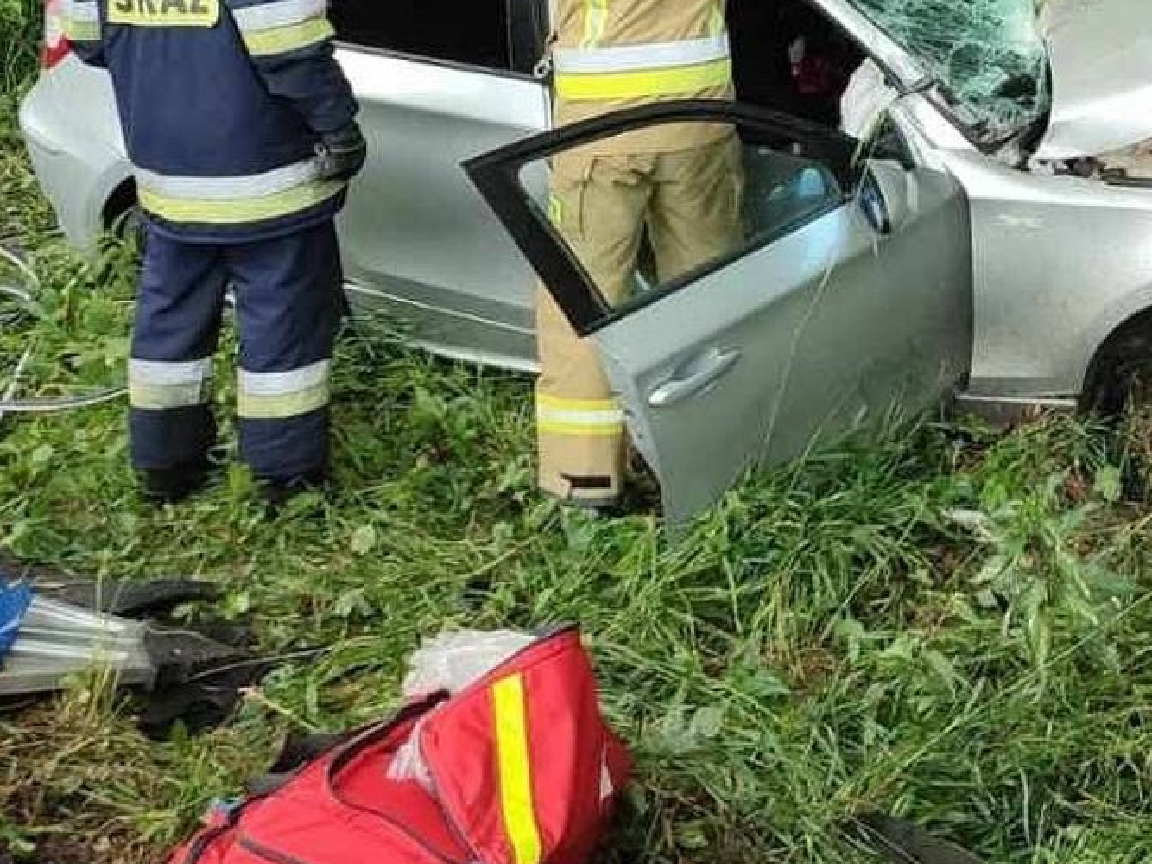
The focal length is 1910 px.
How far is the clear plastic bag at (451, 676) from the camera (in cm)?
357.6
